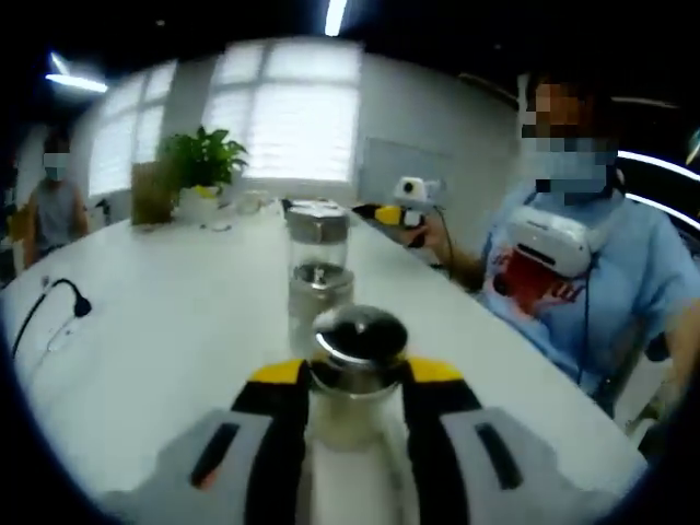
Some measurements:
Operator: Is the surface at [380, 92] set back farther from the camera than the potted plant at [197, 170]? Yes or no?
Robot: yes
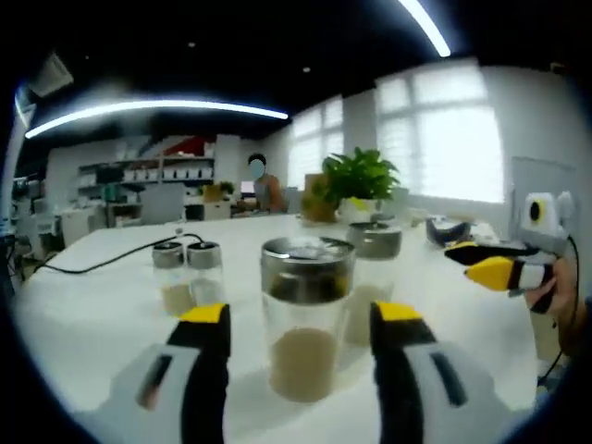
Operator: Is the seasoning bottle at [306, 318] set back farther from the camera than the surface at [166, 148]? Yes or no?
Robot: no
